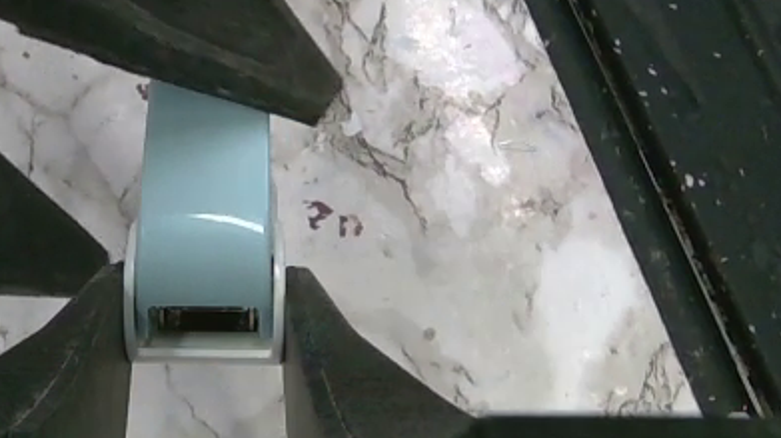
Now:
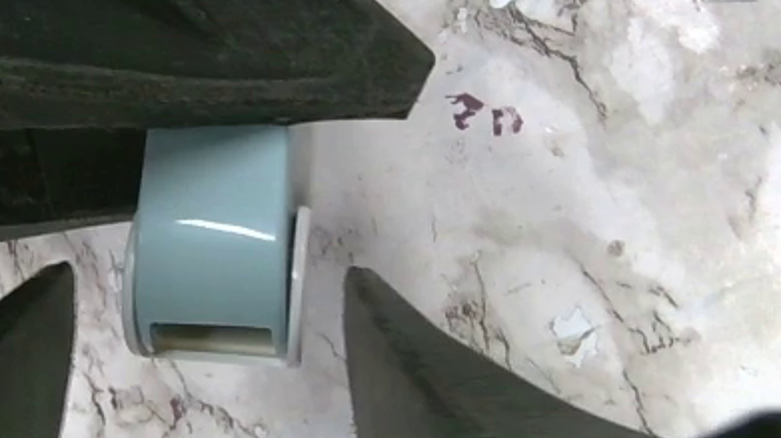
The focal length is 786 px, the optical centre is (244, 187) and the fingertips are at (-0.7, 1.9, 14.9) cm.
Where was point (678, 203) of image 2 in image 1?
[476, 300]
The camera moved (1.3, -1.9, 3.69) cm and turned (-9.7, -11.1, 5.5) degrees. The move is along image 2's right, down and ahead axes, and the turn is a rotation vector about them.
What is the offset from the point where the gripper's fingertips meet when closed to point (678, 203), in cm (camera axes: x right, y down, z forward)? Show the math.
Match in image 1: (476, 300)
Lens distortion: small
Without the rotation = (476, 300) rotated by (9.7, 11.1, -5.5) degrees = (656, 138)
Shift in y = 138 - 203 = -65 px
Pixels from centre = 138 - 187 = -49 px
Depth = (focal length · move down - pixels from centre · move ahead) / shift = (786 · (-1.9) - (-49) · 3.69) / (-65) = (-1493.4 - (-180.81)) / (-65) = -1312.59 / (-65) = 20.2 cm
Right of the camera = (x - centre x) · depth / focal length = (678 - 244) · 20.2 / 786 = 11.2 cm
Down from the camera = (y - centre y) · depth / focal length = (203 - 187) · 20.2 / 786 = 0.4 cm
From the fingertips = (right, down, depth) - fingertips = (11.2, 0.4, 20.2) - (-0.7, 1.9, 14.9) = (11.9, -1.5, 5.3) cm
Would closing now pinch that exact spot? no
